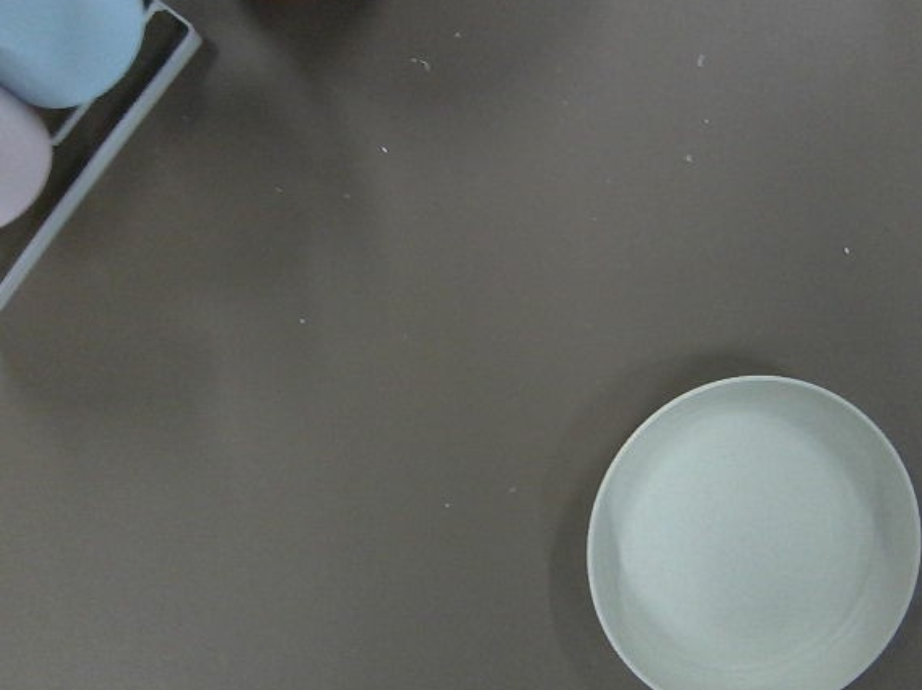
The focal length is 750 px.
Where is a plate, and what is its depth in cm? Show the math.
Location: (755, 543)
Opposite edges: (587, 545), (921, 545)
Size in pixels = 921 - 587 = 334 px
True size ≈ 18.8 cm
Distance = focal length * true size / size in pixels = 750 * 18.8 / 334 = 42.2 cm
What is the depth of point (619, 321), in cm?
43.7
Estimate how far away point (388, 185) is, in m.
0.43
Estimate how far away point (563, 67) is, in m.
0.44
